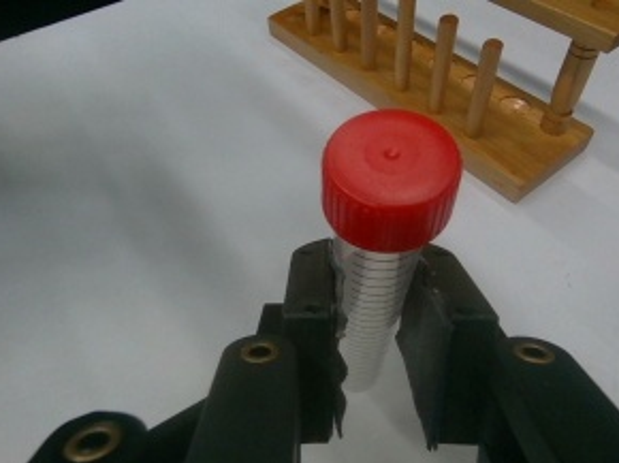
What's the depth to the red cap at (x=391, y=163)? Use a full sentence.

Looking through the camera, the red cap at (x=391, y=163) is about 2.4 inches away.

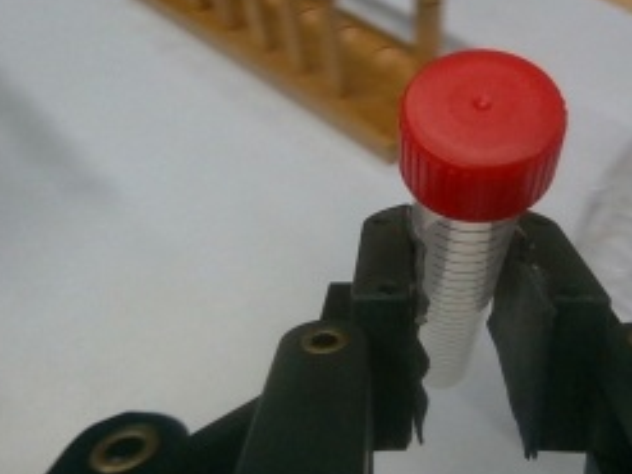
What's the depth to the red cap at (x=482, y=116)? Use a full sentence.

Looking through the camera, the red cap at (x=482, y=116) is about 2.4 inches away.

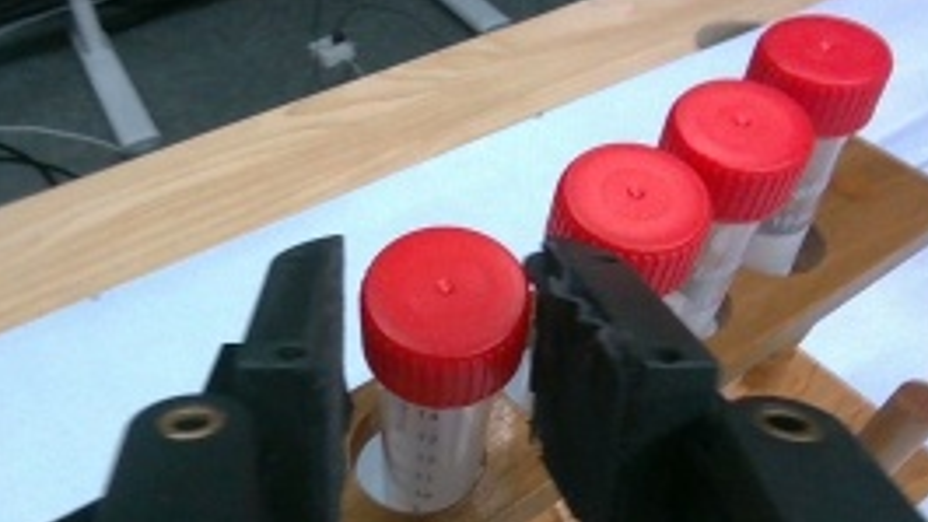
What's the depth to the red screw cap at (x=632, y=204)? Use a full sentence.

Looking through the camera, the red screw cap at (x=632, y=204) is about 3.5 inches away.

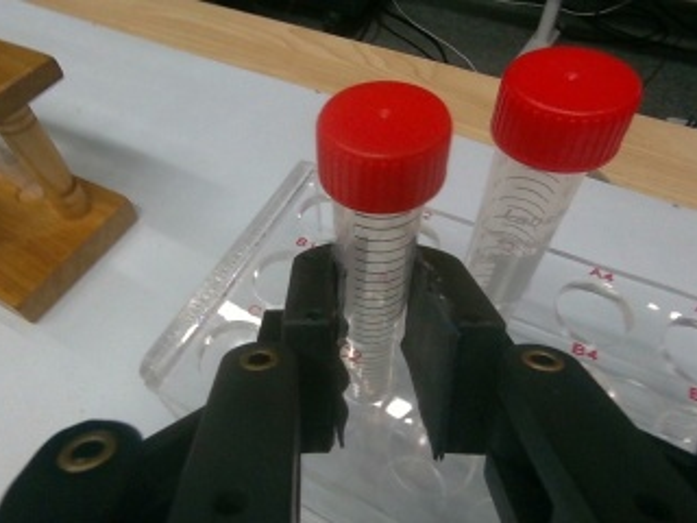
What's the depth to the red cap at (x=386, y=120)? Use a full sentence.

Looking through the camera, the red cap at (x=386, y=120) is about 2.3 inches away.

